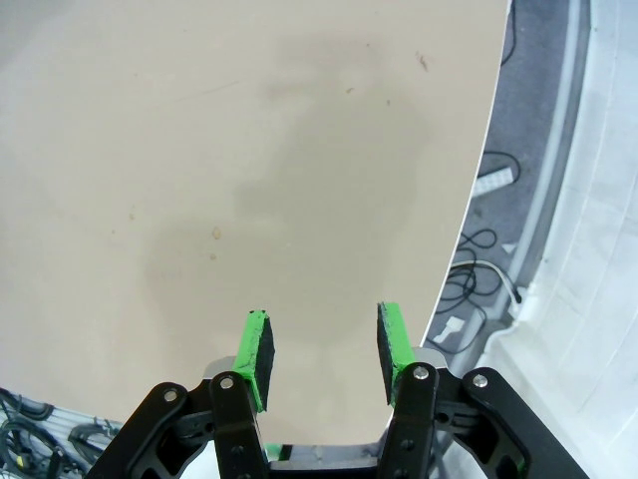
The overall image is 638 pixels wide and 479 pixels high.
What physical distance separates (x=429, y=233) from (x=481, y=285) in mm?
1234

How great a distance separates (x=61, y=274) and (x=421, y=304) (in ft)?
1.229

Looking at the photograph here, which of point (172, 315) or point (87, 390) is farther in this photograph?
point (87, 390)

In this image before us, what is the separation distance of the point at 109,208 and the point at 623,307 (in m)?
1.316

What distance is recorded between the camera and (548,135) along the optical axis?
1.174 metres

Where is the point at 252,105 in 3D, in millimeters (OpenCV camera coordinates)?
(-52, -110, 265)

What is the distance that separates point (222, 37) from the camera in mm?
240

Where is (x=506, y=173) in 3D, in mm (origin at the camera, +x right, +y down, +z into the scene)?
(708, -276, 1220)

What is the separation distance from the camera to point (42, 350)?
1.094ft

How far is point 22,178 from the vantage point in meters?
0.256

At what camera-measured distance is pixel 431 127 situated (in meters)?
0.288

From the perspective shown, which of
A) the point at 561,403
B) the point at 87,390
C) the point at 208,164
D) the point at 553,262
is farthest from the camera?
the point at 553,262

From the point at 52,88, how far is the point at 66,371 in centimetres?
32.6

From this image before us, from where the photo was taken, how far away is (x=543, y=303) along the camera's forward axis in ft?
4.096

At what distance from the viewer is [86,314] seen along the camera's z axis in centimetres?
32.1

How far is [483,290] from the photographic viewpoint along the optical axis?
1418 mm

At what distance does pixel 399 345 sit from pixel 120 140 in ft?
0.883

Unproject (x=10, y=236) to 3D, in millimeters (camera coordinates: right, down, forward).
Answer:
(-320, -11, 275)

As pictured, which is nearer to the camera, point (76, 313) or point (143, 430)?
point (143, 430)

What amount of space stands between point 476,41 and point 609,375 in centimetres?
116.2

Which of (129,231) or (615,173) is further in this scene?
(615,173)

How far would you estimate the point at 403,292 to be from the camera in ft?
1.160

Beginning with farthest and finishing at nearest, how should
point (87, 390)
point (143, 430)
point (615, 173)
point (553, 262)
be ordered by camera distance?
point (553, 262)
point (615, 173)
point (87, 390)
point (143, 430)
